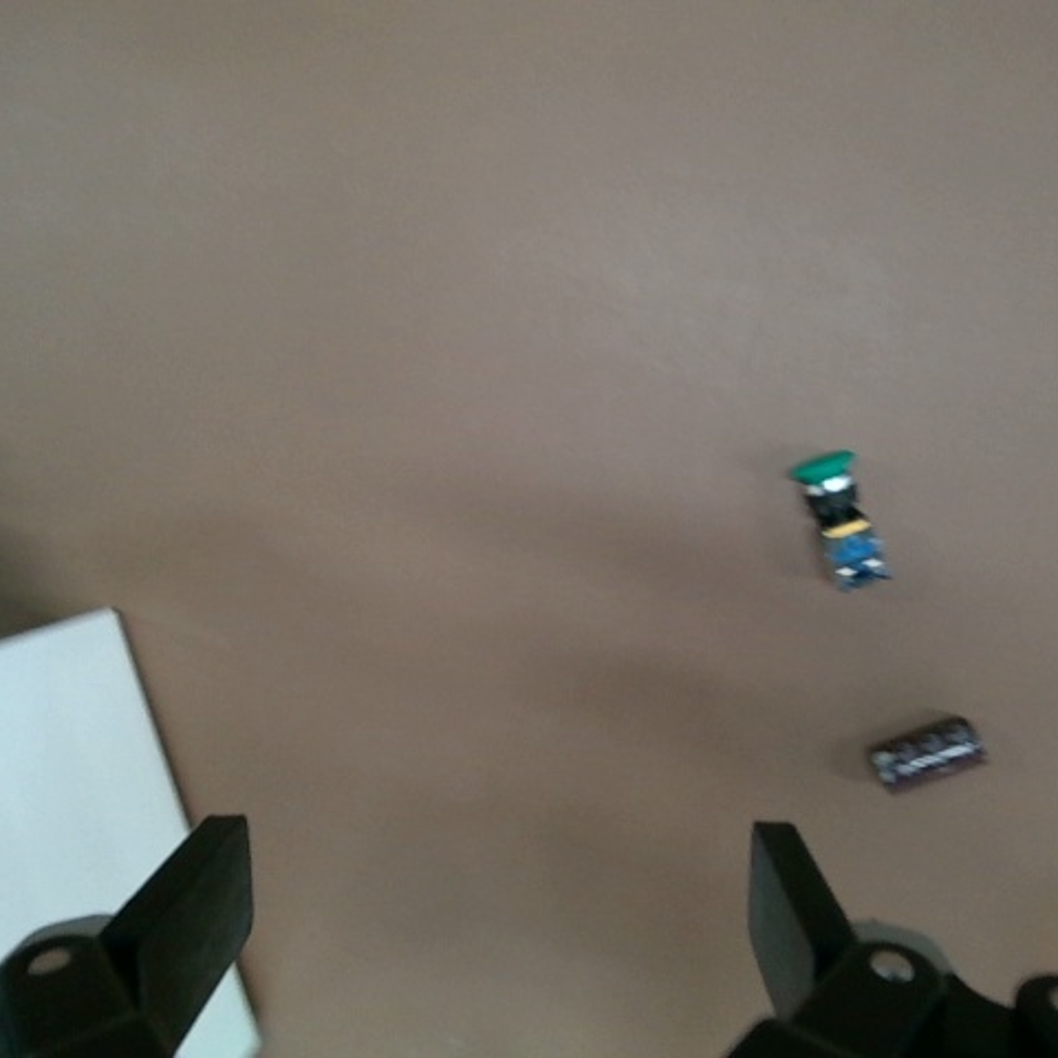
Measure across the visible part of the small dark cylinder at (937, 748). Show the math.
Actual span ~ 6.5 cm
Edges: (875, 772), (978, 734)
Apparent span = sqrt((978 - 875)**2 + (772 - 734)**2) = 110 px
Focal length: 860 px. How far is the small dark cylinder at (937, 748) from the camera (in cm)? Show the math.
Distance = focal length * actual span / apparent span = 860 * 6.5 / 110 = 50.8 cm
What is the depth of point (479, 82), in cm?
52.4
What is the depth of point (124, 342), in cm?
59.0
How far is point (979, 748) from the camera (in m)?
0.51
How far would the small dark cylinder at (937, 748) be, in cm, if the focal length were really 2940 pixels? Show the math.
Distance = focal length * actual span / apparent span = 2940 * 6.5 / 110 = 173.7 cm
